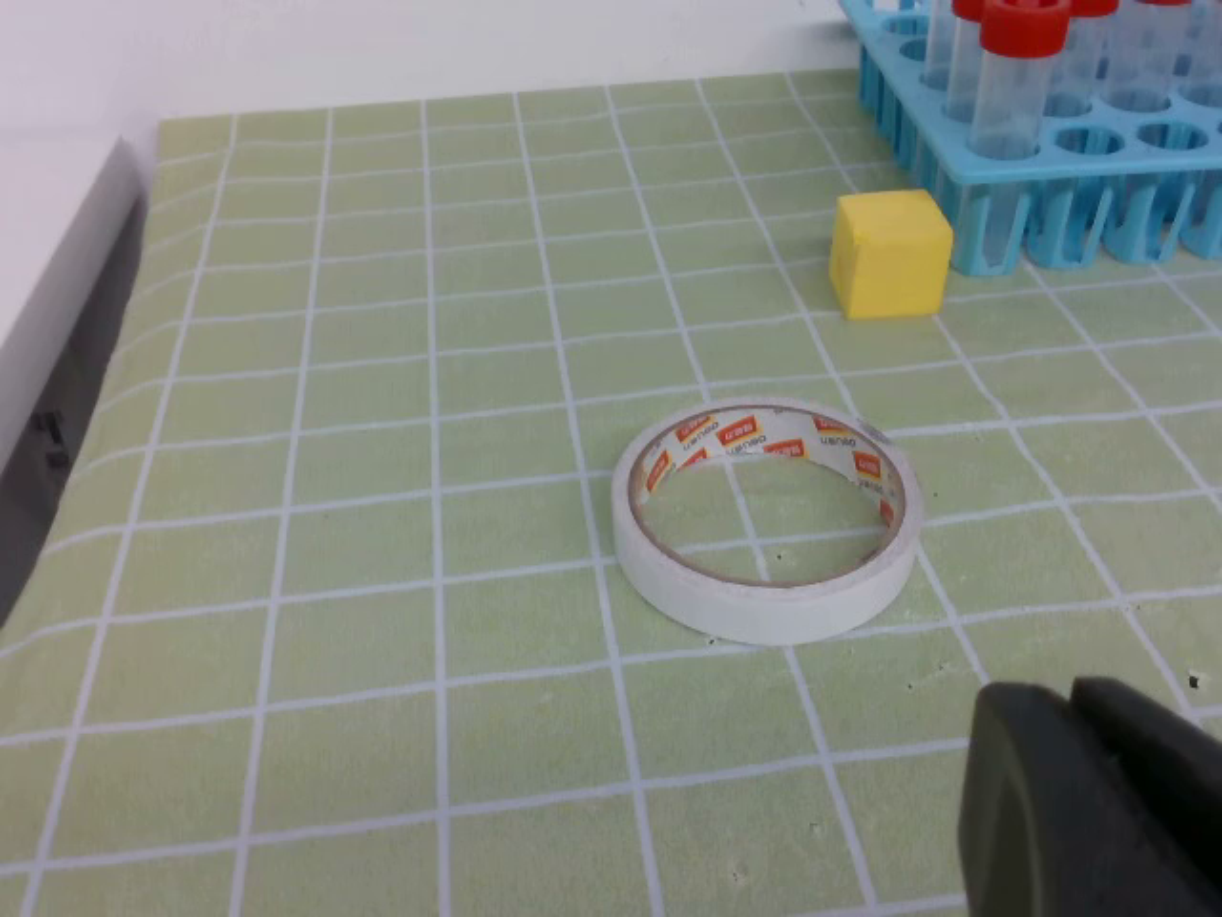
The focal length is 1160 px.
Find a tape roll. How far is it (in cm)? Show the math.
Position in the image: (736, 610)
Edges: (613, 521), (921, 521)
Apparent span = 921 - 613 = 308 px
Real span: about 9.2 cm
Distance = focal length * real span / apparent span = 1160 * 9.2 / 308 = 34.6 cm
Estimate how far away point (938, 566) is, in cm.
35.7
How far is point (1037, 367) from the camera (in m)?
0.436
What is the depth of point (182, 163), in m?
0.605
